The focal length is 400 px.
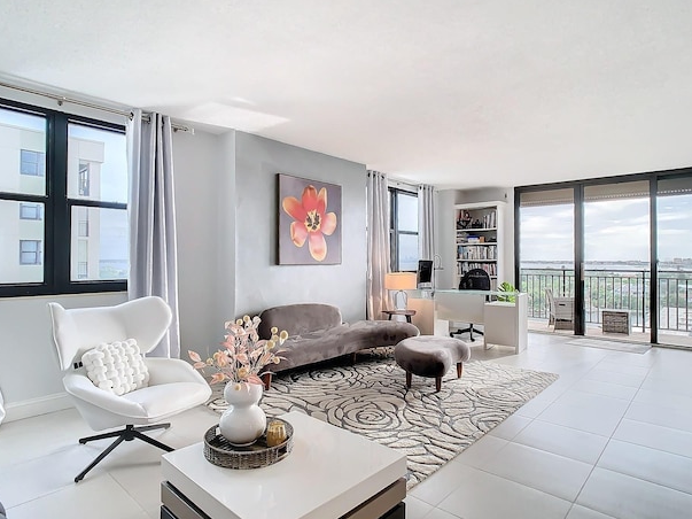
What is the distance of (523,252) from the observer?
7.26 meters

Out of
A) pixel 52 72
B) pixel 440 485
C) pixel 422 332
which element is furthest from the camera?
pixel 422 332

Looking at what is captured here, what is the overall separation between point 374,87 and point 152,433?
2973mm

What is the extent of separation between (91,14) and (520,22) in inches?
90.2

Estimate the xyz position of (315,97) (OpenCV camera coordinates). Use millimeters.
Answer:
(-250, -1303, 3225)

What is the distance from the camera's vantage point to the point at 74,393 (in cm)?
223

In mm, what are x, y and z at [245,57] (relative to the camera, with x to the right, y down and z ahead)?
(-651, -1296, 2583)

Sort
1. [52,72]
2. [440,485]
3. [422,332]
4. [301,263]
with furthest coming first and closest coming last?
[422,332] > [301,263] > [52,72] > [440,485]

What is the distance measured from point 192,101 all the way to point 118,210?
1235 millimetres

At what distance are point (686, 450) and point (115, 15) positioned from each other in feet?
13.8

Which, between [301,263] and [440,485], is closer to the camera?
[440,485]

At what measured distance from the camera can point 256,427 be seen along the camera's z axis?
5.99ft

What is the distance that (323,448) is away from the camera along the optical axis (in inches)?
75.2

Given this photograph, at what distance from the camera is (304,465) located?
175 centimetres

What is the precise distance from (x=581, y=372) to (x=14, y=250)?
541 centimetres

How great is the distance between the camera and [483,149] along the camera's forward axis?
4776mm

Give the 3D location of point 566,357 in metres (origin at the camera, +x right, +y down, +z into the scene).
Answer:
(2.71, 1.21, 4.97)

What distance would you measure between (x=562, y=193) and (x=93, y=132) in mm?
6697

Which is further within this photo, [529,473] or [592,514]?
[529,473]

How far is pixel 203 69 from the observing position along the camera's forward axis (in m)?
2.76

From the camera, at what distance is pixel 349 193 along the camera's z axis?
214 inches

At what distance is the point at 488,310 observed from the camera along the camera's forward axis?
5318 mm

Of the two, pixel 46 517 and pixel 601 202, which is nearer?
pixel 46 517
